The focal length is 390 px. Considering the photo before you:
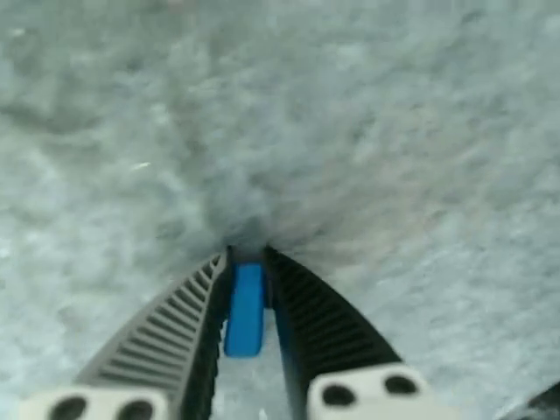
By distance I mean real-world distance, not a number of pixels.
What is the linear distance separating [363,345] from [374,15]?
0.235 feet

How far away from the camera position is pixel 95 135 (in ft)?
0.32

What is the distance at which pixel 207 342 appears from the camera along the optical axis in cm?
9.2

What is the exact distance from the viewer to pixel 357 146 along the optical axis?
0.10 m

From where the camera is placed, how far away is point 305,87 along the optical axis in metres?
0.09

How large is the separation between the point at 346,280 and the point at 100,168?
3.03 inches

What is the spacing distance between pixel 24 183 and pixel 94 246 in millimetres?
24

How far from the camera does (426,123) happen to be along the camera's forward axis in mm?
99

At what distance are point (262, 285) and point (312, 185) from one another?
0.03 metres

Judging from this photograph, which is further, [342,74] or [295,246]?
[295,246]

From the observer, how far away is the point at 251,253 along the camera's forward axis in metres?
0.12

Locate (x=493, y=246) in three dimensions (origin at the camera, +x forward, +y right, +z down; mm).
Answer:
(118, 64, 11)

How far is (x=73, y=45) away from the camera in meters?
0.09

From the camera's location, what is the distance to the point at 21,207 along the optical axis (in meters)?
0.11

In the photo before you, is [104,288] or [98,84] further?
[104,288]

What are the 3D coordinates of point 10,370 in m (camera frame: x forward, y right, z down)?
(0.136, -0.093, 0.055)

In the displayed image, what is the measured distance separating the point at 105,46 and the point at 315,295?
2.98 inches

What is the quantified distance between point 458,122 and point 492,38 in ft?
0.07

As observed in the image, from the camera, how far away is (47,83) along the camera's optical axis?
9.1cm

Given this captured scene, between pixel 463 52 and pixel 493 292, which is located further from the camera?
pixel 493 292

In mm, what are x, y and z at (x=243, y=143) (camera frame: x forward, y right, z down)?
(100, -9, -17)
